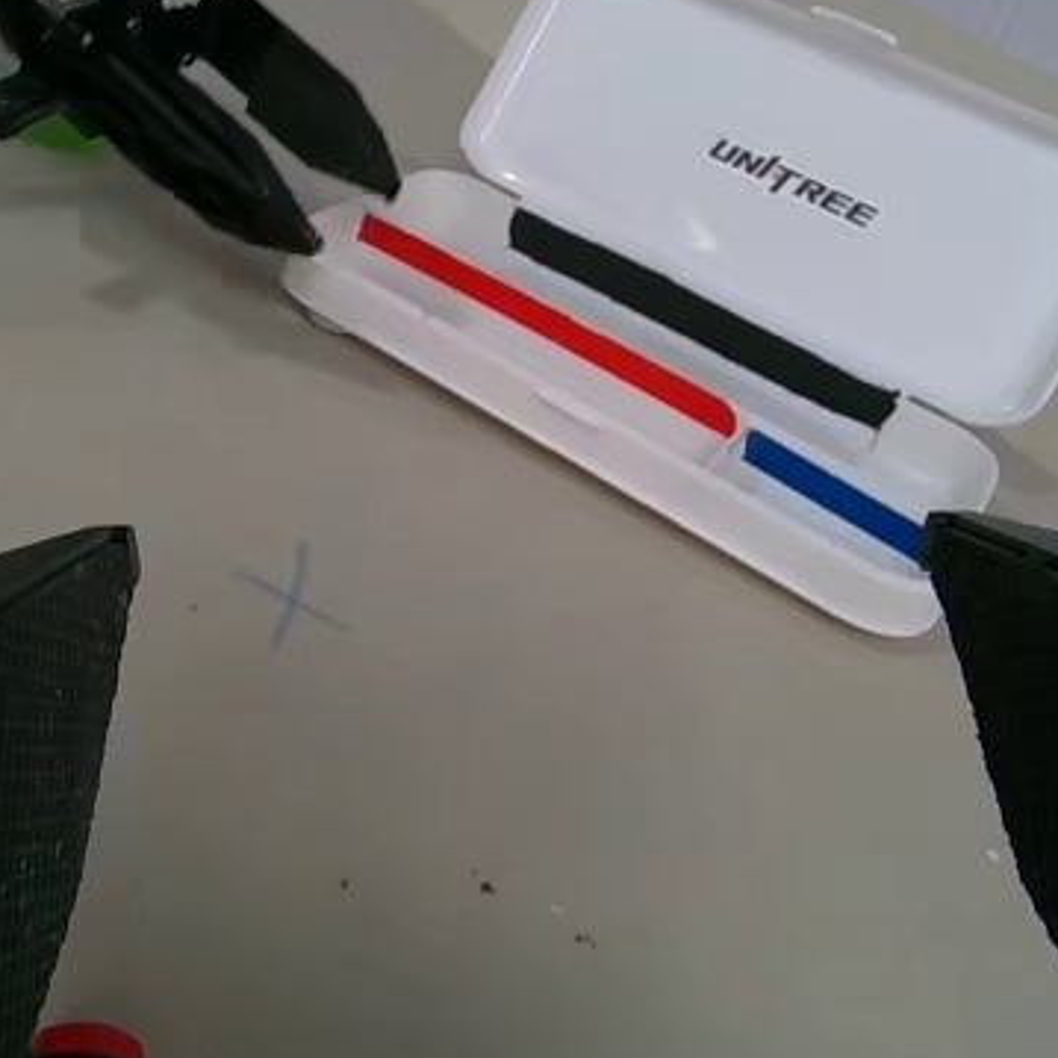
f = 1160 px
From this vantage point, how far off is the case at [761, 257]?
(A) 0.181 m
(B) 0.100 m
(C) 0.597 m
(D) 0.329 m

D

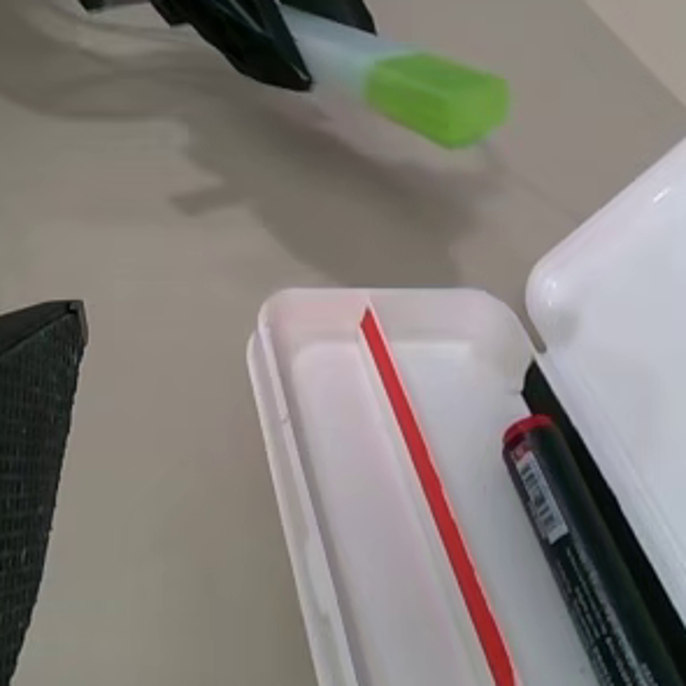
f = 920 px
From this vantage point, how far off is the green marker at [454, 103]?
(A) 0.619 m
(B) 0.960 m
(C) 0.398 m
(D) 0.257 m

D

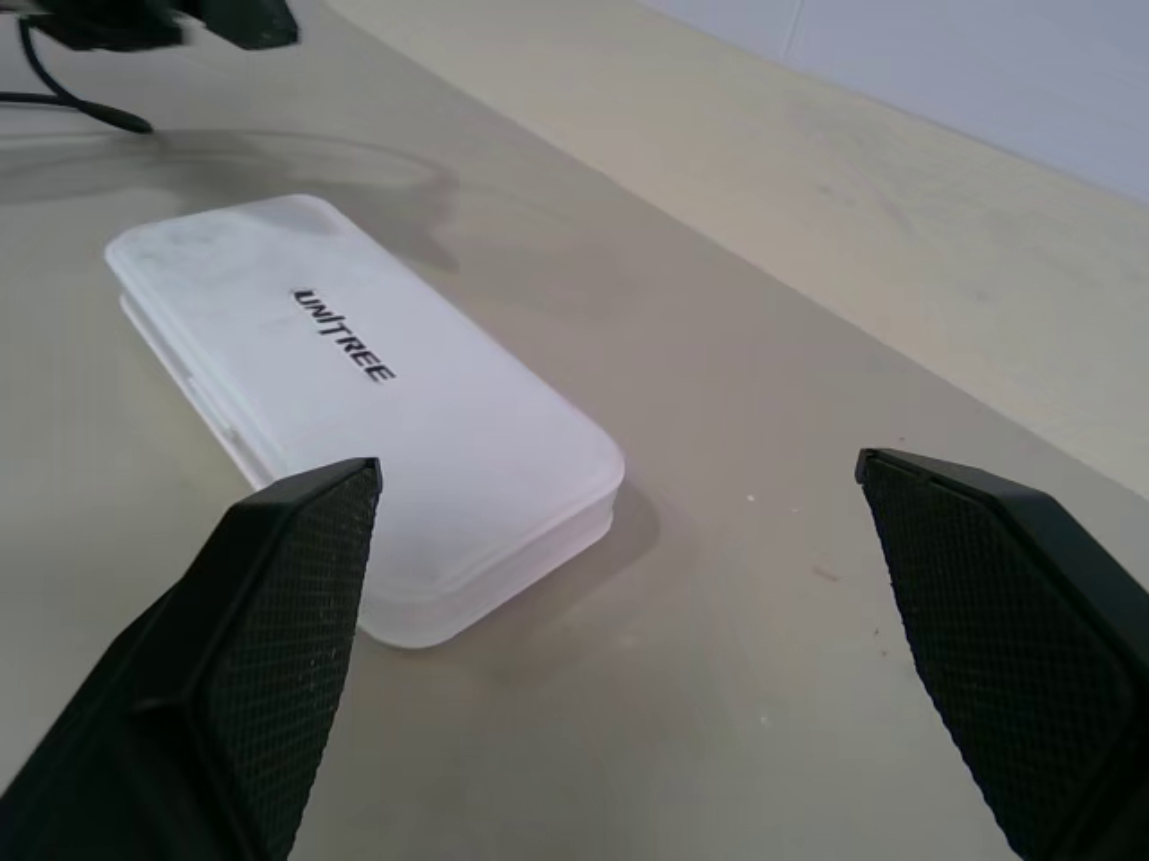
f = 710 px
From this vantage point, how far off is the case at [313, 350]?
(A) 0.448 m
(B) 0.315 m
(C) 0.156 m
(D) 0.221 m

D

